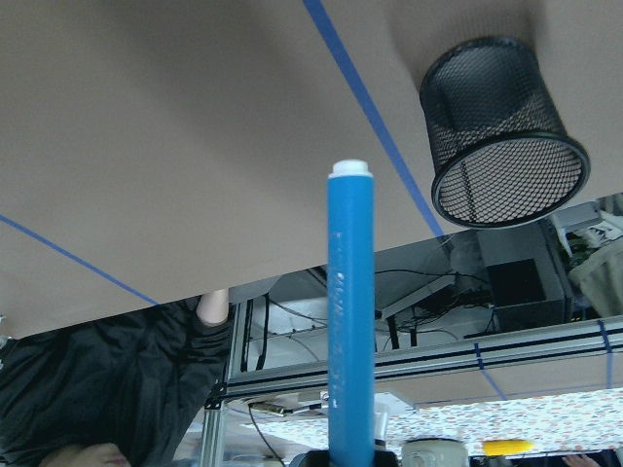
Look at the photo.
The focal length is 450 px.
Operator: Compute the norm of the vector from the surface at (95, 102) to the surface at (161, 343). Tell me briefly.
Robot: Around 32.1 in, point to point.
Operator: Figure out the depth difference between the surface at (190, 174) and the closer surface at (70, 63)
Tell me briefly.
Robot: 4.0 in more distance.
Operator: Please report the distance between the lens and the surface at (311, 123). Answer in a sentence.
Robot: It's roughly 14.1 in from the lens.
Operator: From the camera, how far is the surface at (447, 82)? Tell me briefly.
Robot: 11.6 in.
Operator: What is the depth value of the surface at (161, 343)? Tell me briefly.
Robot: 41.5 in, roughly.
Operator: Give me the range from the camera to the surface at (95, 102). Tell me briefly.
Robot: 13.7 in or so.
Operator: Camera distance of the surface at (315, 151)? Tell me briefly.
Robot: Somewhere near 15.2 in.
